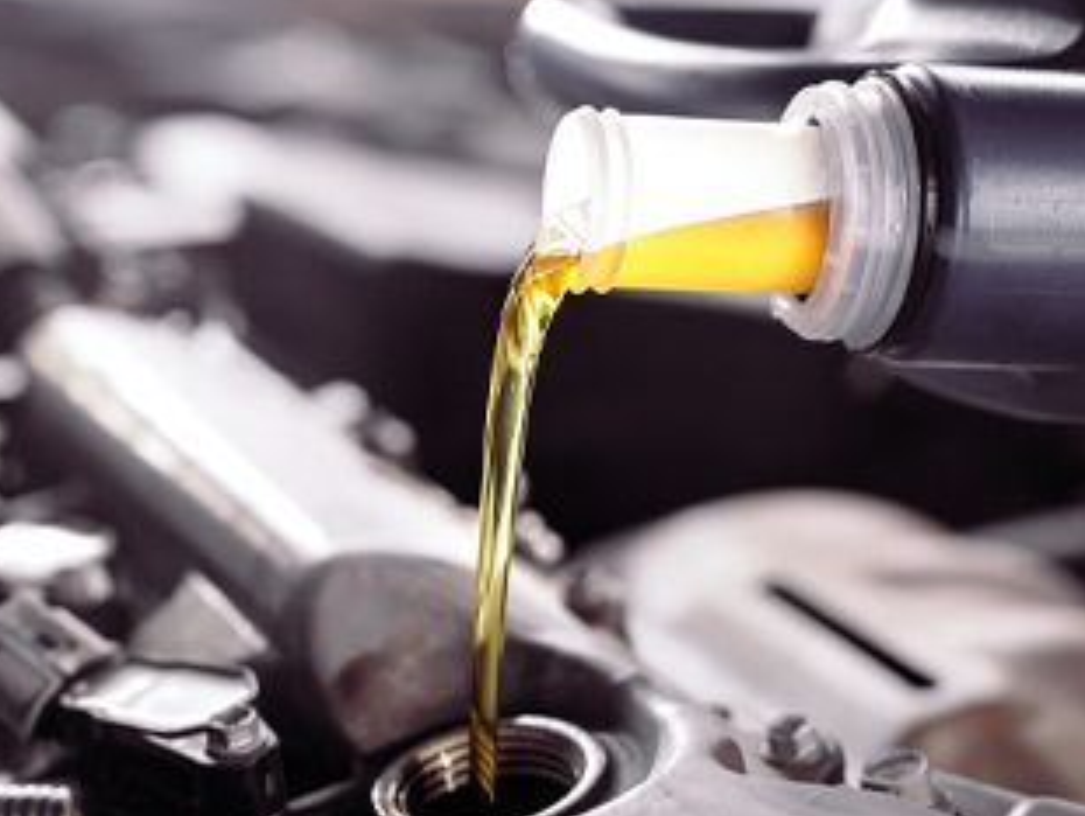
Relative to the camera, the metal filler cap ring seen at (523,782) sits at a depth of 579 millimeters.
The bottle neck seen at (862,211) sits 531 millimeters from the camera.
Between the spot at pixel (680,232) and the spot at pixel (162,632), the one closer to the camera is the spot at pixel (680,232).
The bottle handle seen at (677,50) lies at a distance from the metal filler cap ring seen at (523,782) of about 151 millimeters.
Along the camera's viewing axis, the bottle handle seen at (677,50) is 636 millimeters out.
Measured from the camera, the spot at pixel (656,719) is 578 millimeters away.
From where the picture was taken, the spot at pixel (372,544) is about 608 millimeters away.
